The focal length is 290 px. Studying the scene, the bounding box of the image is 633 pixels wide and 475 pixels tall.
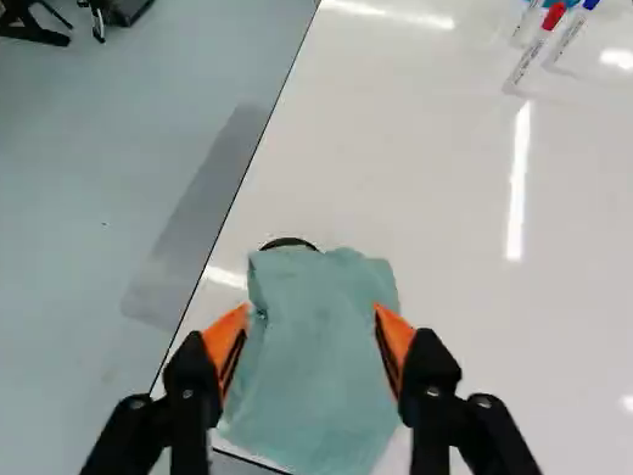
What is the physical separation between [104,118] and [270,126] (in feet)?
5.16

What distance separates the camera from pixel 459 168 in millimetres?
402

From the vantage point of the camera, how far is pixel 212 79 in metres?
1.64

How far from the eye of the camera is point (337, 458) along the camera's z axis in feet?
0.74

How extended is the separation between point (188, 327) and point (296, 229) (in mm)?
162

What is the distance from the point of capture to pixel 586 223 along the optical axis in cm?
36.8

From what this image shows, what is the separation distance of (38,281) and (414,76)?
1502 mm

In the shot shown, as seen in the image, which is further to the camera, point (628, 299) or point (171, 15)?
point (171, 15)

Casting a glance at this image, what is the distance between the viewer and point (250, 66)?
1679mm

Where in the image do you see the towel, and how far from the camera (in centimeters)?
(314, 378), 24.1 centimeters

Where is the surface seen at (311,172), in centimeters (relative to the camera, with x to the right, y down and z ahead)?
(-0.8, -8.5, 39.4)

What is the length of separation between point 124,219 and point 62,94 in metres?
0.98

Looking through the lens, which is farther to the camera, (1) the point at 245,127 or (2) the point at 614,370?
(1) the point at 245,127

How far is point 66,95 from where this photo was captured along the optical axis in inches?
62.90

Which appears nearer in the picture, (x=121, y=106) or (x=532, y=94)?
(x=532, y=94)

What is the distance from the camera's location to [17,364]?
97.3cm

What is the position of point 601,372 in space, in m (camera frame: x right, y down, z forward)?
(0.291, 0.137, 0.287)

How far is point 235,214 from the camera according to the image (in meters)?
0.36
